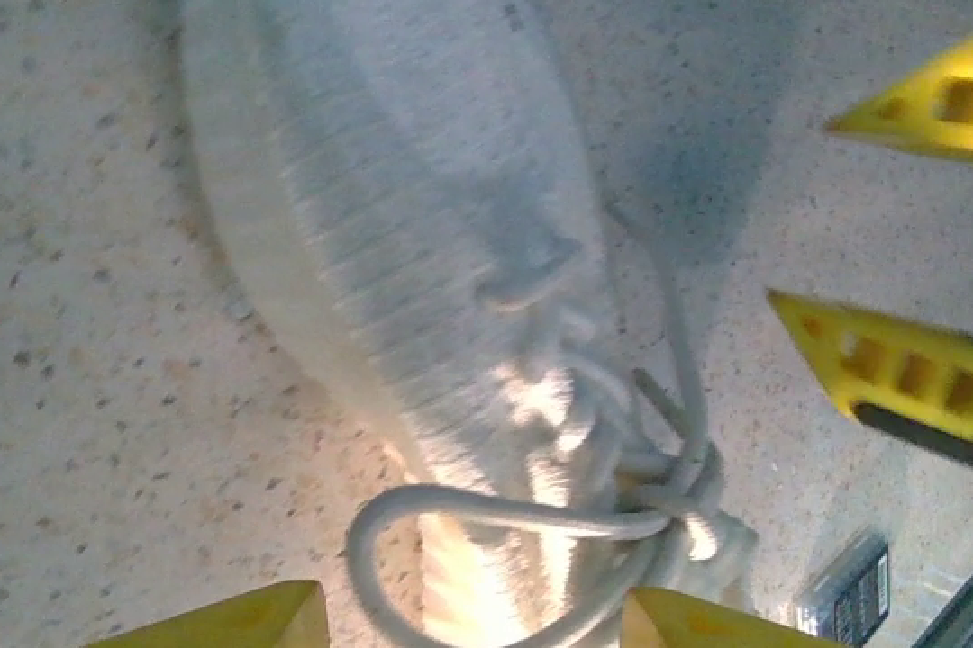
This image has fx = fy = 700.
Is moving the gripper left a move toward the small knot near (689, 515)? nope
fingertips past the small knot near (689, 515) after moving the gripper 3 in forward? yep
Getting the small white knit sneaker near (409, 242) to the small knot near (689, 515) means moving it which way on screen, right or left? right
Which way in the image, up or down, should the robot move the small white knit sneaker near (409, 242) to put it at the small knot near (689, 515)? down
